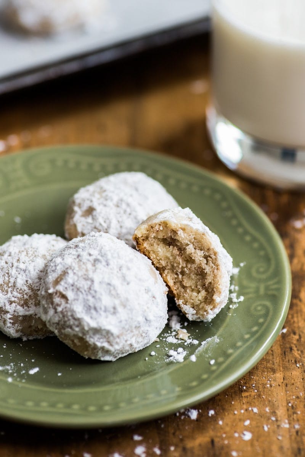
- Estimate the round cookie near 103,297's real width, not how big it looks in the image.
- Around 0.040 meters, I'd say.
- Distance of the round cookie near 103,297 from the lens?
- I'd estimate 0.253 meters.
